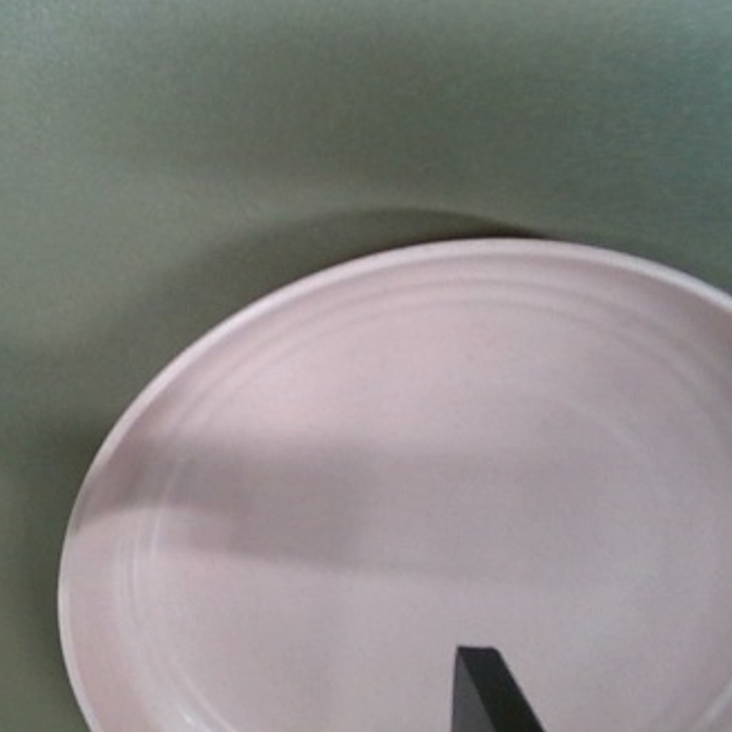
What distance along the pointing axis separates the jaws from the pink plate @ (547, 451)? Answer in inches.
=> Along where the gripper points, the separation between its tips and the pink plate @ (547, 451) is 2.1 in.
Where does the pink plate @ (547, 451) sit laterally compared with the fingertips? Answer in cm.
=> The horizontal offset in the image from the tool tip to the pink plate @ (547, 451) is 8.3 cm to the right.
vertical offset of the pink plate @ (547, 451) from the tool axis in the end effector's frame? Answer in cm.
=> The TCP, moving up or down in the gripper's frame to center on the pink plate @ (547, 451), needs to go 3.6 cm up.
